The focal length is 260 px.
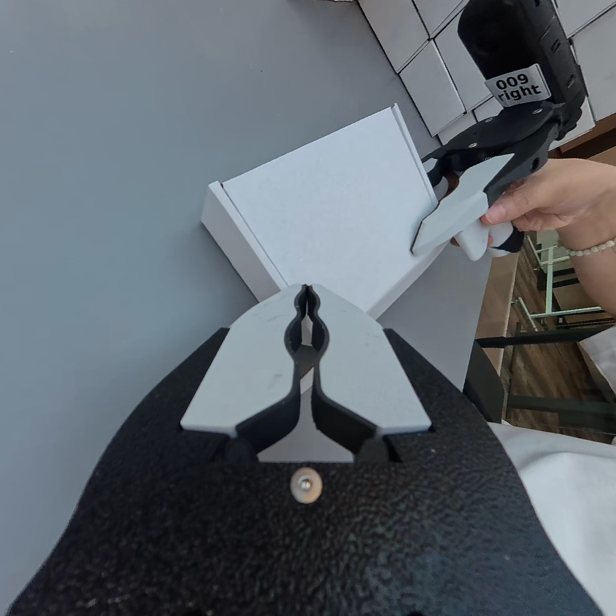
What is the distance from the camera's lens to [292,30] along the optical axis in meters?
0.268

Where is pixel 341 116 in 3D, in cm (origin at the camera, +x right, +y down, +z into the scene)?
(3.8, -21.7, 29.2)

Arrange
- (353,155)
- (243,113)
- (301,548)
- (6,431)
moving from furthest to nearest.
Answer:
(243,113), (353,155), (6,431), (301,548)

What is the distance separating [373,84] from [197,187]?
0.322 m

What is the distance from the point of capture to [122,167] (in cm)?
15.3

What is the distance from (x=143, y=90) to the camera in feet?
0.551

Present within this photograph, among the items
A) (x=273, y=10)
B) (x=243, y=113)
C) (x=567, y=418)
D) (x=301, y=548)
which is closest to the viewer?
(x=301, y=548)

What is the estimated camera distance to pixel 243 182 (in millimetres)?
135

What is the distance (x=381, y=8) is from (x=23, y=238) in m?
0.498

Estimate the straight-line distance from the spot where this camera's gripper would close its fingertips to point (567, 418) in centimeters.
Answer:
321.7

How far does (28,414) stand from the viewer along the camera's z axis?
0.113 m

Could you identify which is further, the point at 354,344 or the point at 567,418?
the point at 567,418

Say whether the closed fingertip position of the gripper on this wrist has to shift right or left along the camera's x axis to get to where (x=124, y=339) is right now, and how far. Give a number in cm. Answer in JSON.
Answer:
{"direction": "left", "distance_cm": 9.8}

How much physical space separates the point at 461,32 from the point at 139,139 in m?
0.235

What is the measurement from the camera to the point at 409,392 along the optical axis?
0.071 m

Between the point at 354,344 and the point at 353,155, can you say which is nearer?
the point at 354,344

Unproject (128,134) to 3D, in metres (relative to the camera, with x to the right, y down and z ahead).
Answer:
(-0.110, -0.106, 0.158)

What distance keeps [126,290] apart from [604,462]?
1.736 ft

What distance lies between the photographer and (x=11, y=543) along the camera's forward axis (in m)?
0.104

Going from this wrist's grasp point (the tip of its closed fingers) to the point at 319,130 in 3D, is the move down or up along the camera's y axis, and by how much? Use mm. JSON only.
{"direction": "up", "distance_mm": 171}

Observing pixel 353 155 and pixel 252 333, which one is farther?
pixel 353 155

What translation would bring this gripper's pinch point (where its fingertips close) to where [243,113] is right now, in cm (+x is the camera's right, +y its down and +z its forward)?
(-5.2, -14.9, 6.9)

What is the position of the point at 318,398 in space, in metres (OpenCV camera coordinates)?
(0.003, 0.025, 0.071)

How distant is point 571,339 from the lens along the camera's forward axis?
0.725 meters

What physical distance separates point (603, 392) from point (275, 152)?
5.160 metres

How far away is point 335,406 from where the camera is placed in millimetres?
68

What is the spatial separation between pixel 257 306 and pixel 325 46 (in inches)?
14.18
